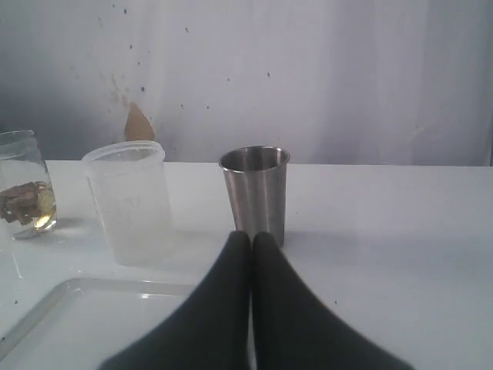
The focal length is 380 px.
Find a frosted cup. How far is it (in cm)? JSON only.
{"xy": [124, 171], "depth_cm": 45.4}
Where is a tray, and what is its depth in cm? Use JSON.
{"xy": [88, 319], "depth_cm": 41.3}
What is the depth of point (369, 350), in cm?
6.2
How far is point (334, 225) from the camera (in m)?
0.546
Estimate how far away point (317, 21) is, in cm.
71.3
